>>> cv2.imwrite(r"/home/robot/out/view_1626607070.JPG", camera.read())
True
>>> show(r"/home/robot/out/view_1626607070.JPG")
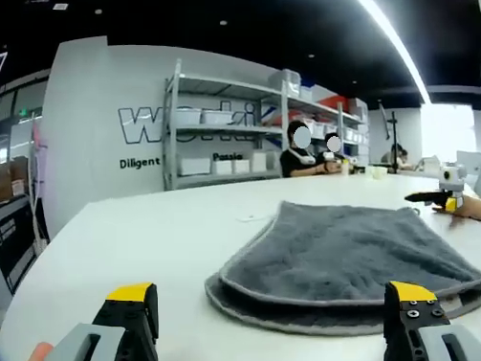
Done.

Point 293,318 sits 13 cm from the camera.
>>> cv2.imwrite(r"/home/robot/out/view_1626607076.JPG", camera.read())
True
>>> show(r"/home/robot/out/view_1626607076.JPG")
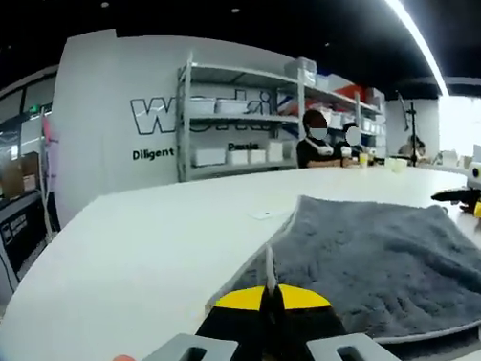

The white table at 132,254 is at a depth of 25 cm.
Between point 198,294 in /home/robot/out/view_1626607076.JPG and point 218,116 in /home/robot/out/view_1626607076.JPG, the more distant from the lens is point 218,116 in /home/robot/out/view_1626607076.JPG.
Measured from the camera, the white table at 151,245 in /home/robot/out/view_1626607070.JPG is 31 cm away.
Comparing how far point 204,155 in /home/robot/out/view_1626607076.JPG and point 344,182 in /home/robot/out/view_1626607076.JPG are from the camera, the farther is point 204,155 in /home/robot/out/view_1626607076.JPG.
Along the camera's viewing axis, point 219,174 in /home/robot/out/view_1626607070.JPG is 239 cm out.
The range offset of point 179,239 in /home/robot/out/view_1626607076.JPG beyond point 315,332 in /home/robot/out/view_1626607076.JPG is 25 cm.
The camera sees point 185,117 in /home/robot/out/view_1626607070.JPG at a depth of 223 cm.
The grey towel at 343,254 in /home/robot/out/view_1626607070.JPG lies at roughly 21 cm from the camera.
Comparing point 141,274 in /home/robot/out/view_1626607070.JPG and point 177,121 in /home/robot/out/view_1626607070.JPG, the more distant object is point 177,121 in /home/robot/out/view_1626607070.JPG.
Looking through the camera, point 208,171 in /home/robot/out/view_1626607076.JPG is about 217 cm away.
